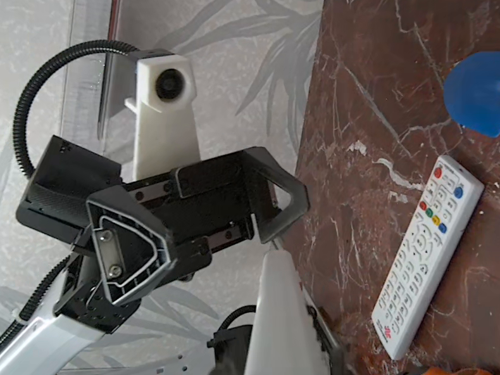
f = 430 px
Operator: Does the white remote control measure wider than 100 mm? Answer in JSON.
Robot: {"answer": false}
Operator: As seen in the frame, should the blue toy shovel be carried up or down to reach the white remote control? Answer in JSON.
Robot: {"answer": "down"}
Operator: Give the horizontal direction the blue toy shovel has to move in to be centred in the image. Answer in JSON.
Robot: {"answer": "left"}
